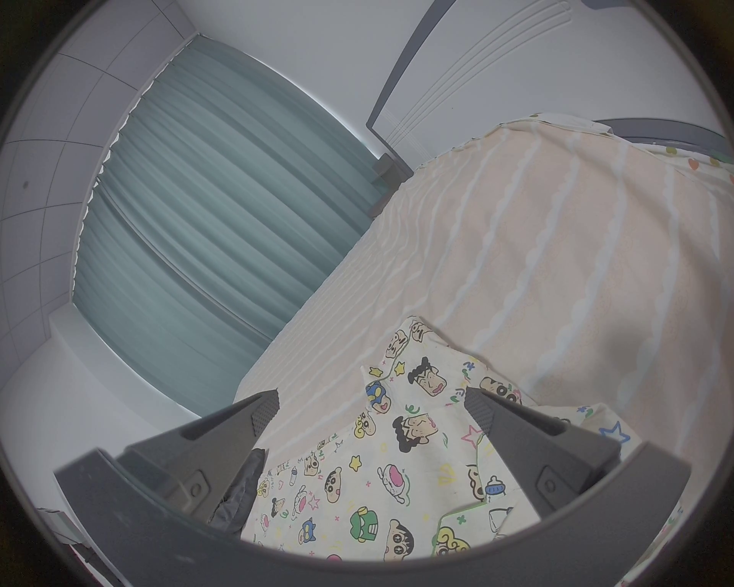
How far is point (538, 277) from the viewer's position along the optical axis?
0.178 meters

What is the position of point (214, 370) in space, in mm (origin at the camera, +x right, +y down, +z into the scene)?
(-1474, 751, 1559)

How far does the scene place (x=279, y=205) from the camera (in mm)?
1290

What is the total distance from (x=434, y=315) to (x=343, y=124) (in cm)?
153.5

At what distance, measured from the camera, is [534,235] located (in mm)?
190

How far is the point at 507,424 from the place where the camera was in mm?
54

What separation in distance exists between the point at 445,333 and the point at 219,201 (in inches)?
65.29

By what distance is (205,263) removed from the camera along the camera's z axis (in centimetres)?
127.8

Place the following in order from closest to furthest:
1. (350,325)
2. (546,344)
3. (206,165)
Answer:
(546,344), (350,325), (206,165)

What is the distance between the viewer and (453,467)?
0.140 m

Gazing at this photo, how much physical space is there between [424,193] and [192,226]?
5.430 ft

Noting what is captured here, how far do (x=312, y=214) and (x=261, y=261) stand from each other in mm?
525

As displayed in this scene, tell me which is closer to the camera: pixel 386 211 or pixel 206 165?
pixel 386 211

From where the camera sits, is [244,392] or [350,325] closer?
[350,325]

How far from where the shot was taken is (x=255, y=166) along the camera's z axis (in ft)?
3.796

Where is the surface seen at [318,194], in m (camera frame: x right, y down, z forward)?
(-0.346, -0.722, 1.334)

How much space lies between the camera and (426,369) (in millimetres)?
242

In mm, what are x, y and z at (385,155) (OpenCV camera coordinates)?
(130, -907, 1140)

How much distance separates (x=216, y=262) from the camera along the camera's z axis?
130.1cm

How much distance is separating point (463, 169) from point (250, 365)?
203.8cm

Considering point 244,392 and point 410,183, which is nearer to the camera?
point 410,183

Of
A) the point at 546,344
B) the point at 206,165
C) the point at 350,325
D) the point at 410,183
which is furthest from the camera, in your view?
the point at 206,165

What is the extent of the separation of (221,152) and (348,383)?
1.715 m
